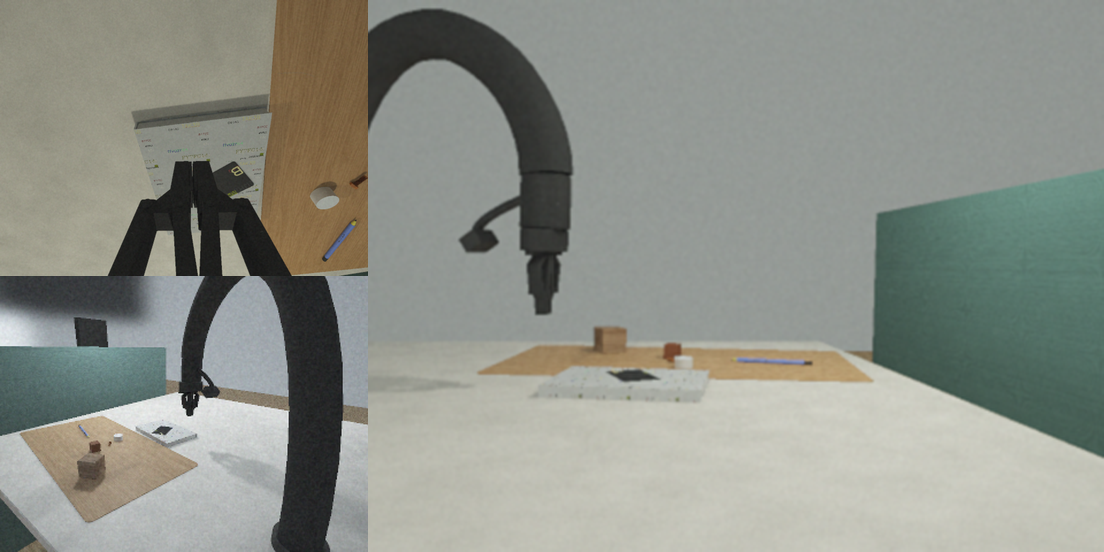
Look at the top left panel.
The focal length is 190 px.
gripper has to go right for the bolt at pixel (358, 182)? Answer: yes
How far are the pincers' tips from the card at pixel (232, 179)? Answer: approx. 145 mm
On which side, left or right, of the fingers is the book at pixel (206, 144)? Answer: right
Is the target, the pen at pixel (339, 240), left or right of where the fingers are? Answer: right
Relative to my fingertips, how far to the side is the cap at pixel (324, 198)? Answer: right: 194 mm
